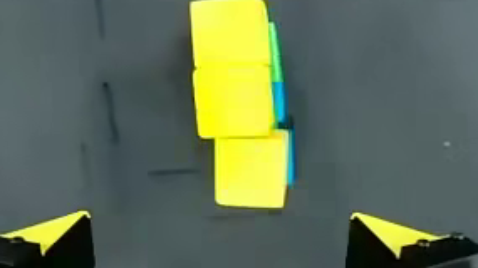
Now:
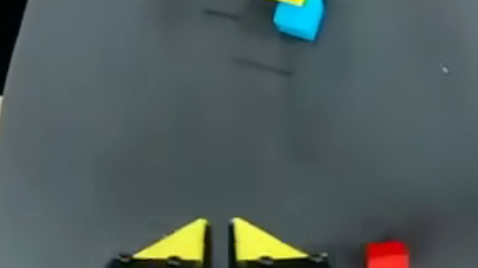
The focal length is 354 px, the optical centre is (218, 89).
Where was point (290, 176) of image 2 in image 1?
out of view
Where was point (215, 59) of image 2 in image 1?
[191, 221]
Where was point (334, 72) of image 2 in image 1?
[327, 197]
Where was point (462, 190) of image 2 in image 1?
out of view
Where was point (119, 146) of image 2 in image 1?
out of view
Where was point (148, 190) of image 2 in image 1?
out of view
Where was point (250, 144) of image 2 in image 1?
out of view
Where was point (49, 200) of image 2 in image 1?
out of view
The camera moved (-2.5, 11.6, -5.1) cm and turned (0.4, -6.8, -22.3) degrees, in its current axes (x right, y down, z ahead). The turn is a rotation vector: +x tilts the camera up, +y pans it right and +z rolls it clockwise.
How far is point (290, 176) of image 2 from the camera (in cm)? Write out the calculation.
In image 1: out of view, so can't triangulate
Depth by eye ~ 27.3 cm
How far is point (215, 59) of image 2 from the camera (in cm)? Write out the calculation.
In image 1: (191, 221)
Lens distortion: too large to triangulate
Depth by eye ~ 30.3 cm
